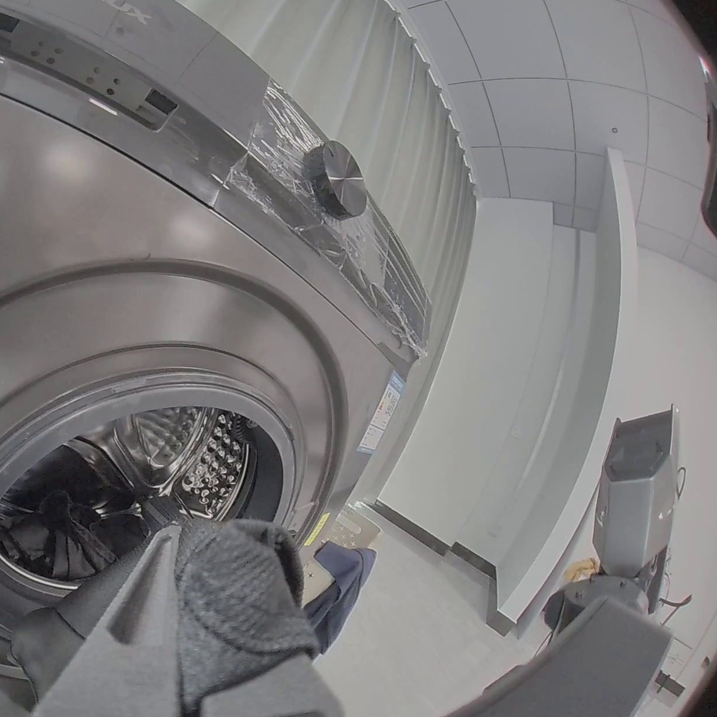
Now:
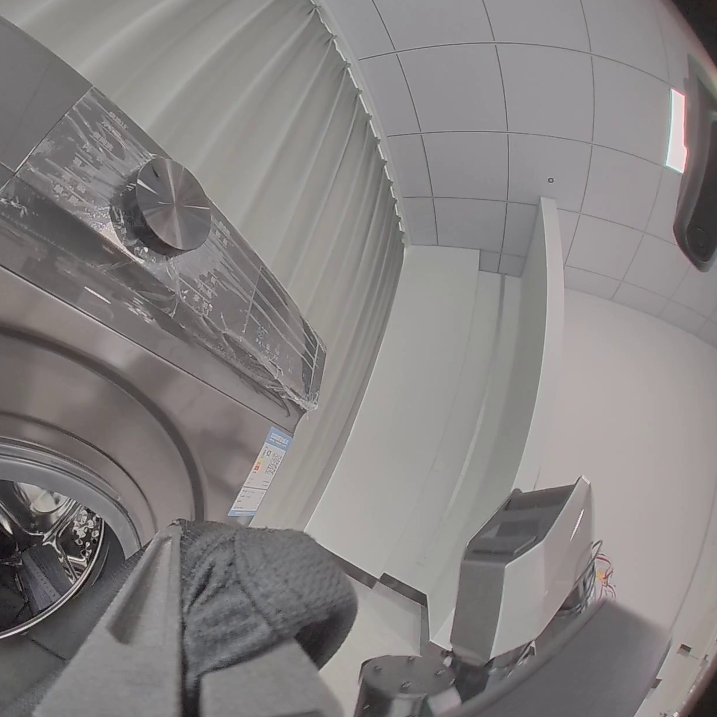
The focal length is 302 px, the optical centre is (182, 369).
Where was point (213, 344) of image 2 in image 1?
[362, 294]
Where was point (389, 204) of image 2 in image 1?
[458, 155]
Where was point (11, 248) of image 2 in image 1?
[241, 211]
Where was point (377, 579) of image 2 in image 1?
[449, 547]
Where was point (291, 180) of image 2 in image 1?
[362, 137]
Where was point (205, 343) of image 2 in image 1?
[357, 293]
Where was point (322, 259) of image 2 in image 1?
[397, 216]
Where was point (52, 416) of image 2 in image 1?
[252, 354]
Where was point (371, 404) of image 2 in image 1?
[448, 366]
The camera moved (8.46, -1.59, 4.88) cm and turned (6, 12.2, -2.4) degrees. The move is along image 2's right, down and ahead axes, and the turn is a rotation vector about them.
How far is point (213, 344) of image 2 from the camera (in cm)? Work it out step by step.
Match in image 1: (362, 294)
Lens distortion: too large to triangulate
Depth by eye ≈ 22.9 cm
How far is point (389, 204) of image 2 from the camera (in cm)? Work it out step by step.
Match in image 1: (458, 155)
Lens distortion: too large to triangulate
Depth by eye ≈ 192.8 cm
